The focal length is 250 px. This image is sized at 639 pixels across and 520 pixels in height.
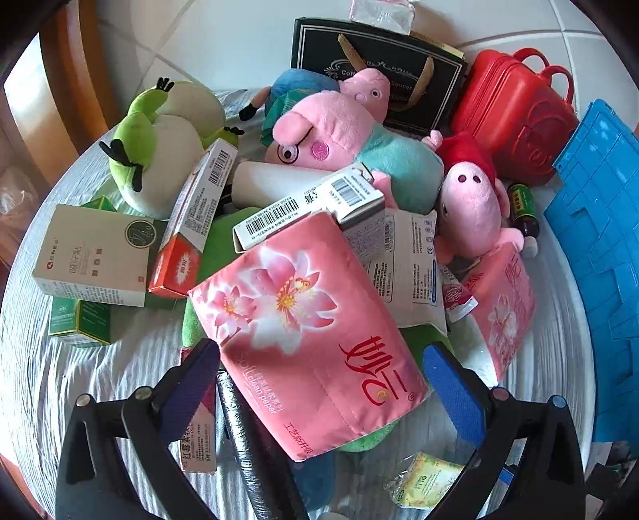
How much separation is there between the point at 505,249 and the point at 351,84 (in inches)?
11.55

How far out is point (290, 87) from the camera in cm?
25.9

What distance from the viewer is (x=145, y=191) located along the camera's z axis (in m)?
0.166

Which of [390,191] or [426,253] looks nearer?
[426,253]

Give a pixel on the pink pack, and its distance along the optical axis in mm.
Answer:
(308, 340), 112 mm

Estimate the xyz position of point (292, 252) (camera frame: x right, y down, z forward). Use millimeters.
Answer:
(-13, -9, 117)

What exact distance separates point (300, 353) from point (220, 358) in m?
0.044

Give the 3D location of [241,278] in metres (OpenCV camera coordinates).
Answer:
(-0.038, 0.004, 0.115)

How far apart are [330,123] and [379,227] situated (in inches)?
4.41

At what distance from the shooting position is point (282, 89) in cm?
26.2

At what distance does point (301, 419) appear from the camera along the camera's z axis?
10.9 centimetres

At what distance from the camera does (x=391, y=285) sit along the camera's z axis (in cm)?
15.9

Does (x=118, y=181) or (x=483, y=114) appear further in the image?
(x=483, y=114)

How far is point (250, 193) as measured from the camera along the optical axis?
18.9 centimetres

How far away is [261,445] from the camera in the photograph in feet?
0.412

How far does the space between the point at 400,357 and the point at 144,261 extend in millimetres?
199

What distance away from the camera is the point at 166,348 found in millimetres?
179

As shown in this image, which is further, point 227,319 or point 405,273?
point 405,273
